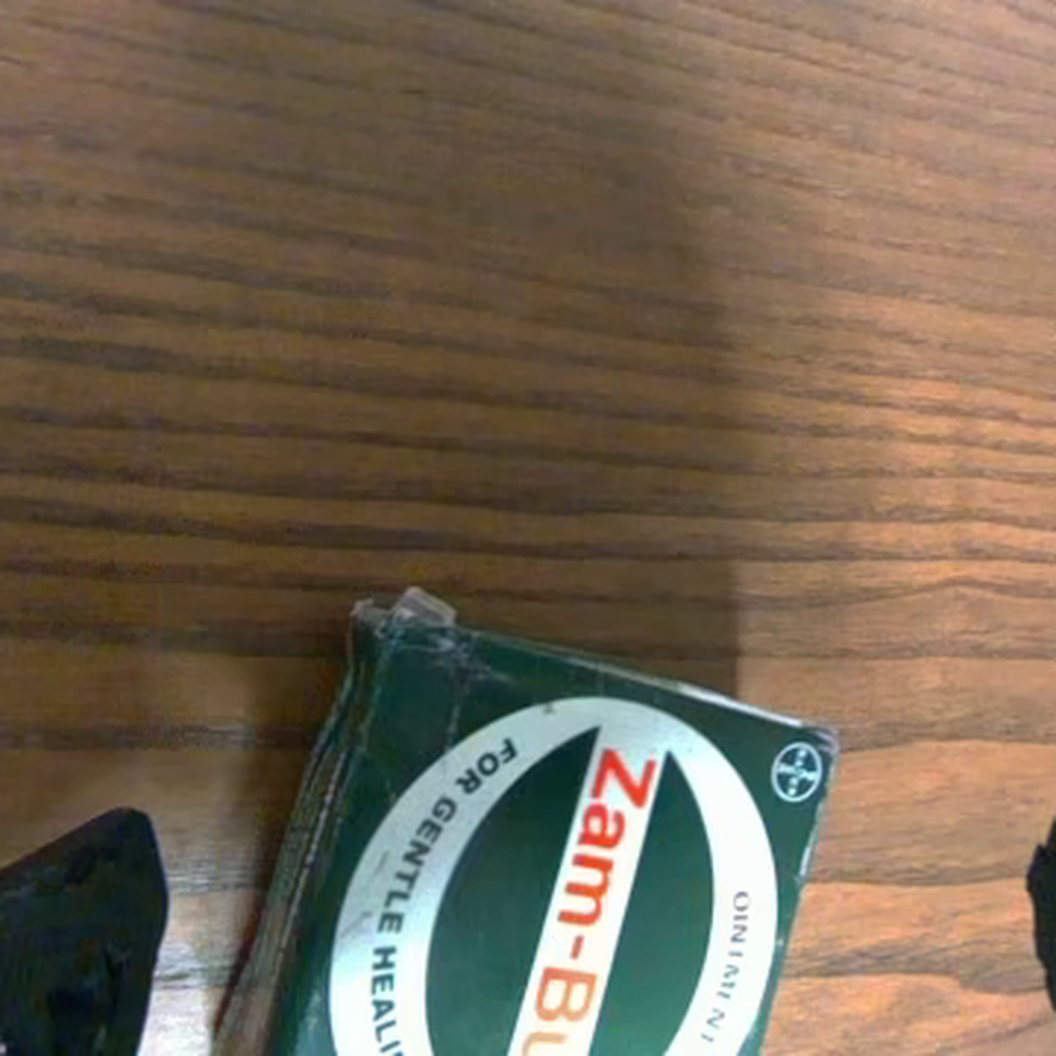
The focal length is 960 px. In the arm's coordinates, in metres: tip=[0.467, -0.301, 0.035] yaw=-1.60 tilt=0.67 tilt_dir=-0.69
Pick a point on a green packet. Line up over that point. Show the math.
Green packet: at (547, 852)
Going straight down, the gripper lands at: (555, 851)
Error right in the image ≈ -0.001 m
Error up in the image ≈ 0.000 m
Image right, in the arm's axes = (cos(yaw), sin(yaw)) = (cos(-1.60), sin(-1.60)) = (-0.029, -1.000)
Image up, in the arm's axes = (-sin(yaw), cos(yaw)) = (1.000, -0.029)
Move = error right × image right + error up × image up = -0.001 × (-0.029, -1.000) + 0.000 × (1.000, -0.029) = (0.000, 0.001) m
Goal = tip + move = (0.467, -0.301) + (0.000, 0.001) = (0.467, -0.300) m
Distance to move = √(0.000² + 0.001²) = 0.001 m
Lined up already (within 0.02 m)? 0.001 < 0.02, so yes
